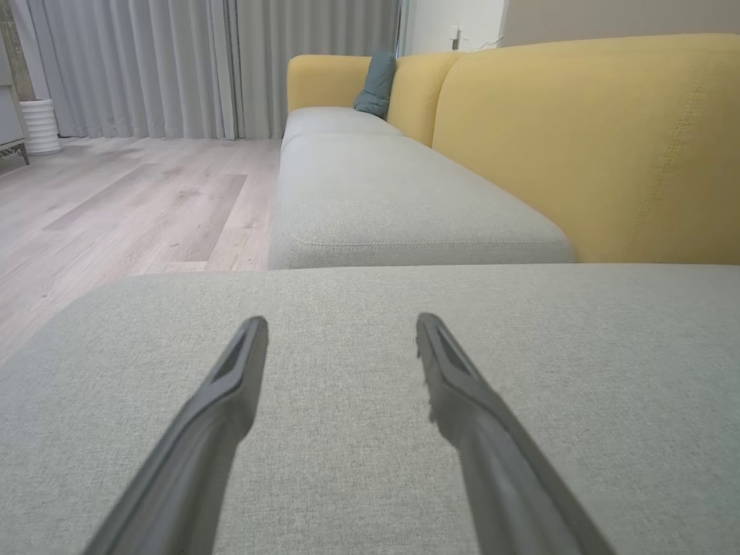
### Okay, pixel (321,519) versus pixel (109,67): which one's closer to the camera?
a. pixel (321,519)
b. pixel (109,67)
a. pixel (321,519)

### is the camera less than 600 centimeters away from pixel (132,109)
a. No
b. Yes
b. Yes

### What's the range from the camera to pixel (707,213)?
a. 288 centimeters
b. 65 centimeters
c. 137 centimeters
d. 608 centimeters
b. 65 centimeters

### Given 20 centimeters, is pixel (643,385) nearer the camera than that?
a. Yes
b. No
b. No

